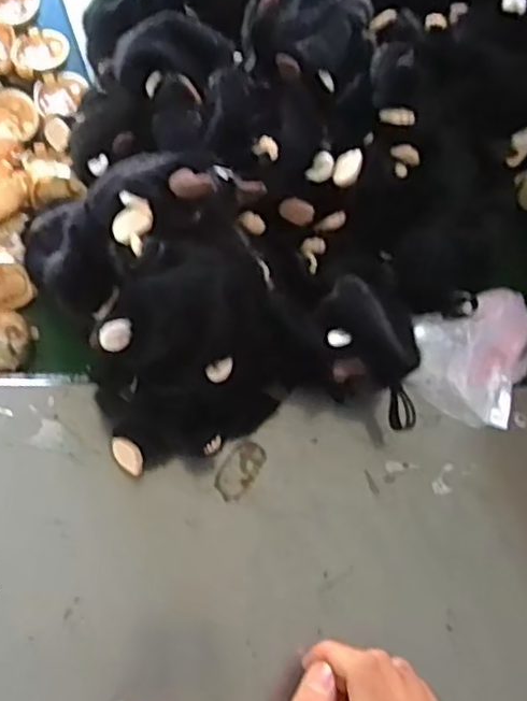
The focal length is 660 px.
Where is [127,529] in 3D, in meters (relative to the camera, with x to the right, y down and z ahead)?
(-0.088, 0.116, 0.407)

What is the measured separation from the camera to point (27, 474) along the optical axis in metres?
0.408

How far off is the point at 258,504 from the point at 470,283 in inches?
9.13

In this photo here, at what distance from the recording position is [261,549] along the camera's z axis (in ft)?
1.356

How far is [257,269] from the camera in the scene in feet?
1.290

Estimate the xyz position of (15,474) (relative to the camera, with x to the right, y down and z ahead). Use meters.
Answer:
(-0.162, 0.081, 0.406)

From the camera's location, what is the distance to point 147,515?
413 mm

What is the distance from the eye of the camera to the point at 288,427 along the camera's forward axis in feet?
1.489

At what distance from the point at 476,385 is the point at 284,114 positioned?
229 mm

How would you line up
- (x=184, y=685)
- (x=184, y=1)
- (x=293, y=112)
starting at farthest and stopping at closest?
(x=184, y=1) → (x=293, y=112) → (x=184, y=685)

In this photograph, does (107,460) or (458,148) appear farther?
(458,148)

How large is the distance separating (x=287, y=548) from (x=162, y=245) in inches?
8.05

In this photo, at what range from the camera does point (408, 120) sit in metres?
0.507

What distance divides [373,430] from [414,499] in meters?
0.055

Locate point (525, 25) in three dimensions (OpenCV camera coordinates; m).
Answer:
(0.174, -0.219, 0.490)

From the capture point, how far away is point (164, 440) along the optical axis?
40.9 cm

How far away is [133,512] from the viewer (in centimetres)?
41.2

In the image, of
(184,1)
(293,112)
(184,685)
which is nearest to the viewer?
(184,685)

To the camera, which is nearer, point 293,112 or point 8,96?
point 293,112

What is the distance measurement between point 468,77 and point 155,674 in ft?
1.506

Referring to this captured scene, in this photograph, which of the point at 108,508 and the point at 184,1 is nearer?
the point at 108,508

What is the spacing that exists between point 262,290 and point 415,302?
0.455ft

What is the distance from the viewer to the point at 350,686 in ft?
1.135
